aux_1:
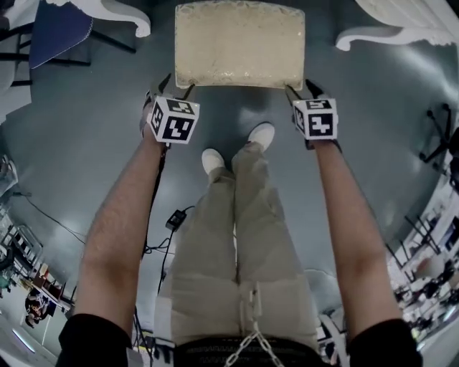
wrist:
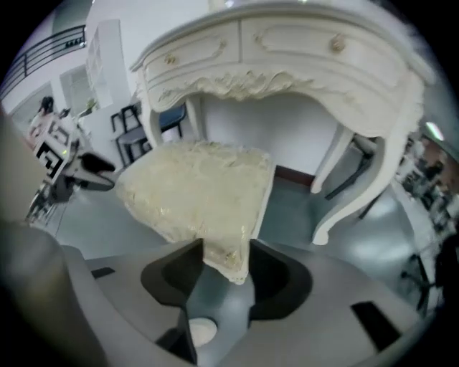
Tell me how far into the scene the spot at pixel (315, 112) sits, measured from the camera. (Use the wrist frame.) ~43.2 cm.
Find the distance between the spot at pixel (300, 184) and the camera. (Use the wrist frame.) ~68.2 cm.
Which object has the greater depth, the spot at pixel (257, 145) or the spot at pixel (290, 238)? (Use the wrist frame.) The spot at pixel (257, 145).
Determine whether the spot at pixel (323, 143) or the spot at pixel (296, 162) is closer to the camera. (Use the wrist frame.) The spot at pixel (323, 143).
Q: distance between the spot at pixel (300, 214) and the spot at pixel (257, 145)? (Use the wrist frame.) ~51.8 cm.
